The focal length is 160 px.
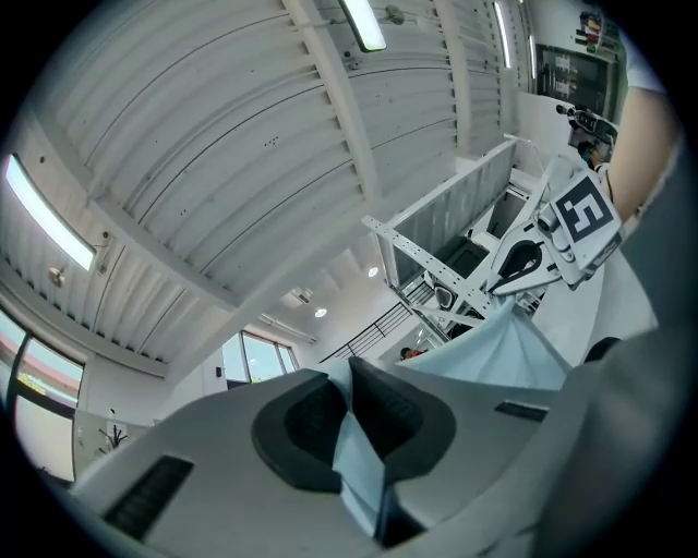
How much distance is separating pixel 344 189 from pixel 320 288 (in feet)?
16.988

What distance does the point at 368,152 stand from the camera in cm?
126.3

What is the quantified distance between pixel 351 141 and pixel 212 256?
1643 mm

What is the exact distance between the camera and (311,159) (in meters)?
1.239

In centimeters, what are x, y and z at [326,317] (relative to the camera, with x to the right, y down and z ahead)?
(-101.1, 195.8, 745.8)

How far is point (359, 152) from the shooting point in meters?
1.264

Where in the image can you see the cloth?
[491,354]

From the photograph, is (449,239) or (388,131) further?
(388,131)

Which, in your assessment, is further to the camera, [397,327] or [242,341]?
[397,327]

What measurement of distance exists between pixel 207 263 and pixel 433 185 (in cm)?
266.8

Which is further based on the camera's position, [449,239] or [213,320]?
[213,320]

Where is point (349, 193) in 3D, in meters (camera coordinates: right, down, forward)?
(0.011, -0.873, 1.642)

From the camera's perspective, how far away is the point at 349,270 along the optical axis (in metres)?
6.874

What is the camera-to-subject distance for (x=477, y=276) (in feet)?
1.503

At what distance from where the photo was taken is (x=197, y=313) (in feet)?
4.915

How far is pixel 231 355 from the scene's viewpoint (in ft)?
11.015

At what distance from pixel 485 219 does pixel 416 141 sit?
13.169 feet

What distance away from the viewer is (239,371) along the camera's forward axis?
3240 mm
